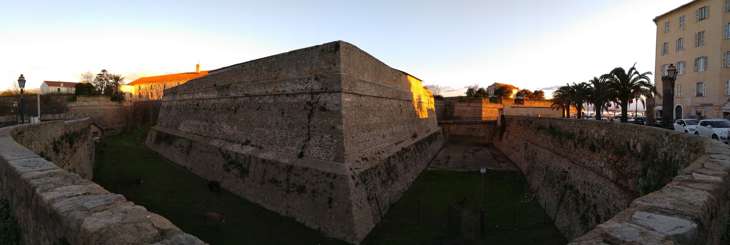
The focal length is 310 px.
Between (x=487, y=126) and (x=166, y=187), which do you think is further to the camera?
(x=487, y=126)

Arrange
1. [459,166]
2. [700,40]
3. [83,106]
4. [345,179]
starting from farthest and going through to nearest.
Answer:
[83,106], [700,40], [459,166], [345,179]

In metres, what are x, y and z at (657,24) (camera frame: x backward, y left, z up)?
(-32.66, -30.48, 10.25)

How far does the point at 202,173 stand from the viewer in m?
17.8

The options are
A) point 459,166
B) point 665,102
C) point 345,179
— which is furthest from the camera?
point 459,166

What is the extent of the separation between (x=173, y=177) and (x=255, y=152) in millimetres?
5782

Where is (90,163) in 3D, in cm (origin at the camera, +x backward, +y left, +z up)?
(-1792, 1574, -236)

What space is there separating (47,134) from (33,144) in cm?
184

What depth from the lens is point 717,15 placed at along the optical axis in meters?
25.8

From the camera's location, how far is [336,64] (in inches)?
516

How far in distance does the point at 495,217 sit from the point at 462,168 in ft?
29.1

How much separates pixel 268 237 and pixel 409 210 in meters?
6.34

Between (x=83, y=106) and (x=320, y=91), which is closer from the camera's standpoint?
(x=320, y=91)

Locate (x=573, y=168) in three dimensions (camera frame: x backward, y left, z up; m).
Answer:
(-12.91, -8.61, -1.89)

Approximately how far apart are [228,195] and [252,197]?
66.6 inches

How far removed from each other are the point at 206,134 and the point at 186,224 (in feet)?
31.8

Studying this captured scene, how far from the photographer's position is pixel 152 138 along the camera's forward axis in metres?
26.9

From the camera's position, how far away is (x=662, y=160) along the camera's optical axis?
7469mm

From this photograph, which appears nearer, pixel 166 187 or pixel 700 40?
pixel 166 187

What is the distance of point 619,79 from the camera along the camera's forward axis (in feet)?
60.7

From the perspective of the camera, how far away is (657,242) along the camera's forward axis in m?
2.83

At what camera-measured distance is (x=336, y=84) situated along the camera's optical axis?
1298 cm

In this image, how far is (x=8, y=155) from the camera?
18.8ft
